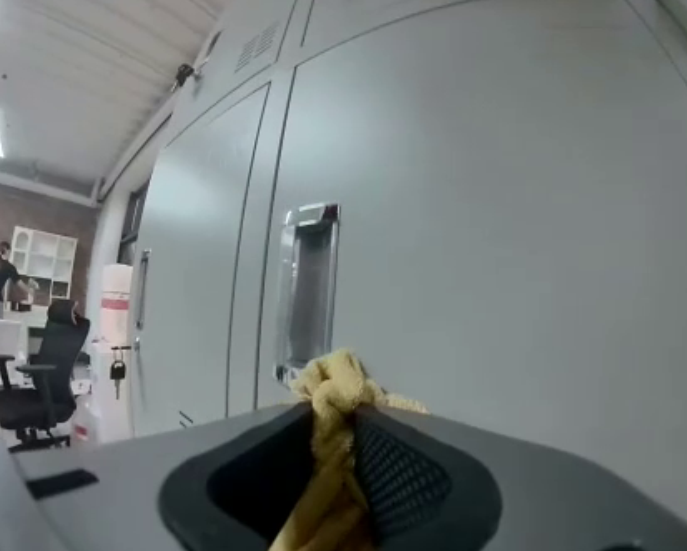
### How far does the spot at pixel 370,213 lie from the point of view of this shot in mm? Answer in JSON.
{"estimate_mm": 130}

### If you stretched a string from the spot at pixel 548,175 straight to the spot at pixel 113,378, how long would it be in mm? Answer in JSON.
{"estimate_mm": 449}

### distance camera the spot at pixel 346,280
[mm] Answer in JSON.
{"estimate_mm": 131}

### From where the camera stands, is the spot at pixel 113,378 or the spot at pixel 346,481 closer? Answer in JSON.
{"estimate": "spot at pixel 346,481"}

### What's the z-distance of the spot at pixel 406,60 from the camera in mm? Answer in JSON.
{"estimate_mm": 132}

